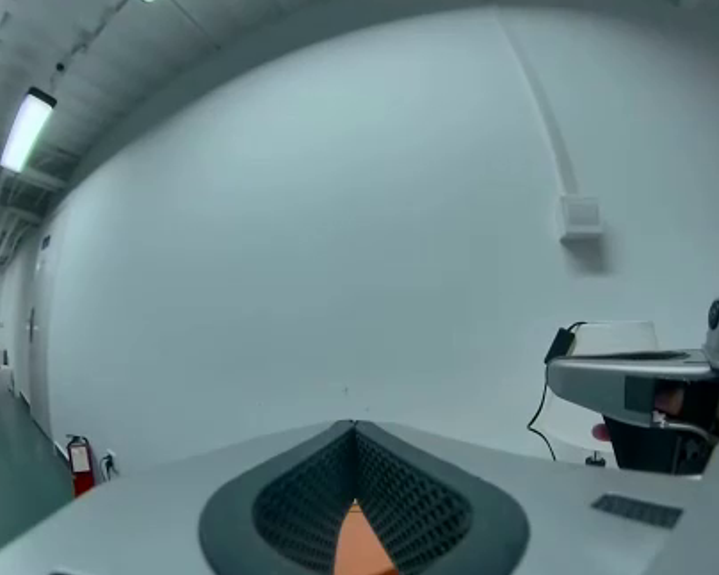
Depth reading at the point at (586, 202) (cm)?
Judging by eye, the point at (586, 202) is 44.6 cm from the camera.
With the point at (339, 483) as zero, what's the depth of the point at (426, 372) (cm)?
From the camera, the point at (426, 372) is more distant than the point at (339, 483) by 45.2 cm.
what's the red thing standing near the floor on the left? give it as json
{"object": "fire extinguisher"}
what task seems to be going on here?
no clear task, the gripper's just facing a wall
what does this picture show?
a wide-angle view from a gripper with dark textured fingers facing a big plain wall, with a hallway off to the left and some grey and black equipment on the right.
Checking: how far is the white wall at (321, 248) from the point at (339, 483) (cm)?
The 3D distance between the white wall at (321, 248) and the point at (339, 483) comes to 60.2 cm.
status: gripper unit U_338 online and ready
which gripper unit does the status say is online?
U_338
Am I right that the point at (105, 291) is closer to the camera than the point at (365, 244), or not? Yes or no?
No.
